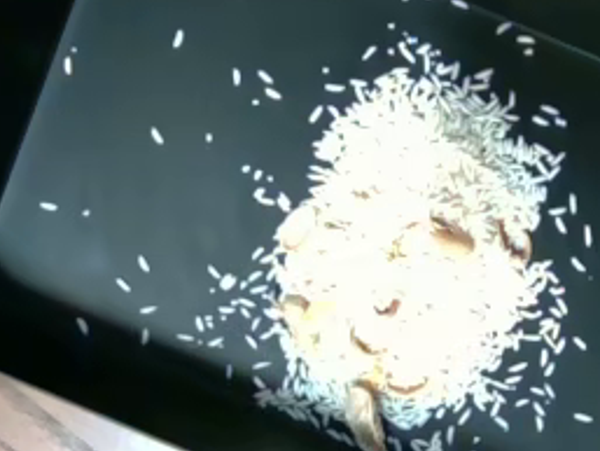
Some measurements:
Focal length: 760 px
How far into the scene is the spot at pixel 239,370, counting from the camera? 28.8 cm
How far back from the lens is the spot at pixel 227,209? 28.5 cm
distance camera the spot at pixel 78,1 29.0 cm
Kindly provide the distance between the spot at pixel 337,440 and the spot at pixel 213,246. 8.6 cm
